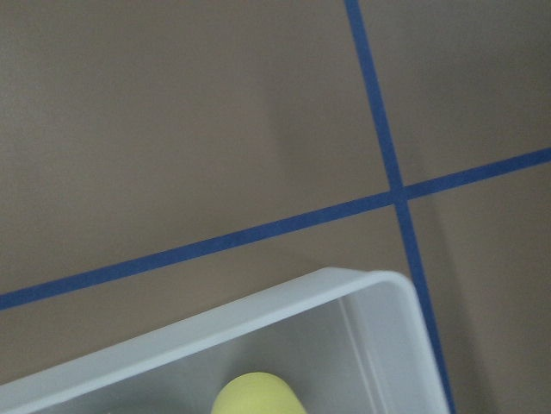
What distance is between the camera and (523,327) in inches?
11.86

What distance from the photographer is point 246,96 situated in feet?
0.93

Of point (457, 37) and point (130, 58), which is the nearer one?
point (130, 58)

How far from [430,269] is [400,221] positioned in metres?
0.04

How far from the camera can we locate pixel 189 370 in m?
0.28

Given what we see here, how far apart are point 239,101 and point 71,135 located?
0.12 metres

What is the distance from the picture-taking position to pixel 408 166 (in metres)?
0.29

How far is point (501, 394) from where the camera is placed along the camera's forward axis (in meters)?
0.30

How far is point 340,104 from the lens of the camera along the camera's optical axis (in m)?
0.29

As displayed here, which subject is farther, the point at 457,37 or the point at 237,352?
the point at 457,37

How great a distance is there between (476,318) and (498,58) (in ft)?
0.65

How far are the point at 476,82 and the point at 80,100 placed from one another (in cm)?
28.6

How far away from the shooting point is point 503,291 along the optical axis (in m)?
0.30

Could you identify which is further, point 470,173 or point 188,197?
point 470,173

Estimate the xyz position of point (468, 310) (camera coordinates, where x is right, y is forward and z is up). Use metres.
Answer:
(0.143, 0.297, -0.075)

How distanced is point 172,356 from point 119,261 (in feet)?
0.39

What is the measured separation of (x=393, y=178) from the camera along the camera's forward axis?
293mm

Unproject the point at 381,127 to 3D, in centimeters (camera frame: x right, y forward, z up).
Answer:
(7.7, 29.3, 6.0)

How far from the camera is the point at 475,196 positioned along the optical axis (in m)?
0.30

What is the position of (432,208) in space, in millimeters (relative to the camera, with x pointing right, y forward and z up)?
(116, 296, 1)

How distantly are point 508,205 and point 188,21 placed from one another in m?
0.27
